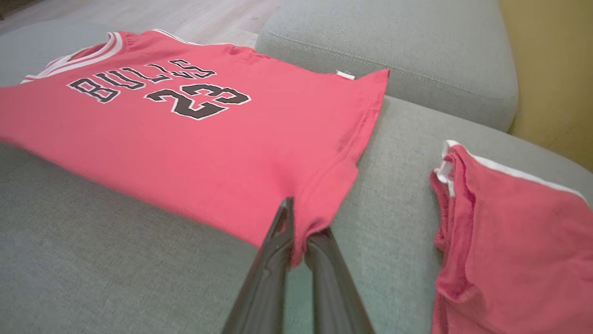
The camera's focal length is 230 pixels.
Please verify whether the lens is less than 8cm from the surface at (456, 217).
no
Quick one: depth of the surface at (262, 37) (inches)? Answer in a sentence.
From where the picture was taken, the surface at (262, 37) is about 19.0in away.
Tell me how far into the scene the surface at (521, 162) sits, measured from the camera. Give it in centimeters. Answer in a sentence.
The distance between the lens and the surface at (521, 162) is 26.8cm.
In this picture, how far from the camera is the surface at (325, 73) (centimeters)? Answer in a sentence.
The z-distance from the camera to the surface at (325, 73) is 45.9cm.
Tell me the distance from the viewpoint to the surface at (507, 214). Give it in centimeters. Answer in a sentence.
The surface at (507, 214) appears at a camera distance of 17.3cm.
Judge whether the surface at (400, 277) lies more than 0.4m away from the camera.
no
